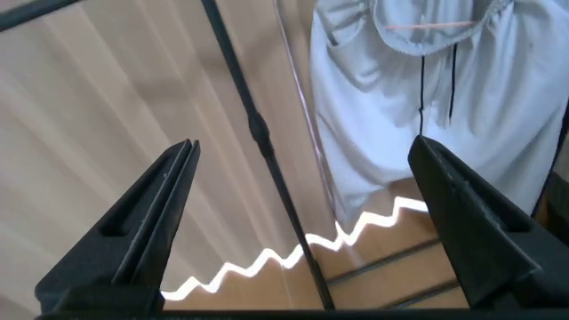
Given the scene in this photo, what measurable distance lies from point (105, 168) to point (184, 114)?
262 millimetres

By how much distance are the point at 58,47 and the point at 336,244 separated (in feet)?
3.48

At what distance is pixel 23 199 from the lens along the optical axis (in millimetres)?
748

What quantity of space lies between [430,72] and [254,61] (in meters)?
0.37

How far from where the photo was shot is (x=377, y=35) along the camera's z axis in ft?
1.49

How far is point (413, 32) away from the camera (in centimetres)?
42.3

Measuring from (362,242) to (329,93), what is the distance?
78.5 cm

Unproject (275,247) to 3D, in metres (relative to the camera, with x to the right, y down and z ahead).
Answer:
(-0.027, 0.344, 1.125)

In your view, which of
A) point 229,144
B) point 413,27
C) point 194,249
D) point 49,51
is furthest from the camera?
point 194,249

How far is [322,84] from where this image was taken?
556 millimetres

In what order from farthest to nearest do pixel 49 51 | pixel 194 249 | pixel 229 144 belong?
pixel 194 249, pixel 229 144, pixel 49 51

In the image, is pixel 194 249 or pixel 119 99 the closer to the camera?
pixel 119 99

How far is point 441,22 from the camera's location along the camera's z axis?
39.3 centimetres

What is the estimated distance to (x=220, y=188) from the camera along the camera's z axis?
89.0cm

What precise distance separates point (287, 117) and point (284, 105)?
0.04 m

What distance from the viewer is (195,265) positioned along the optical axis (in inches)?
43.48

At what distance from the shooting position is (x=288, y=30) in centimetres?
61.6

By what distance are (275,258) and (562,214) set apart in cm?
94.9

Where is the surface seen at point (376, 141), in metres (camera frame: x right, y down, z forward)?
(0.182, -0.033, 0.558)

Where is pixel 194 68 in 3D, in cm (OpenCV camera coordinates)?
(-19.4, -20.0, 64.1)

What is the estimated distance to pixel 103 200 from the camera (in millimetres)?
804

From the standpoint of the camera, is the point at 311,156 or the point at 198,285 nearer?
the point at 311,156
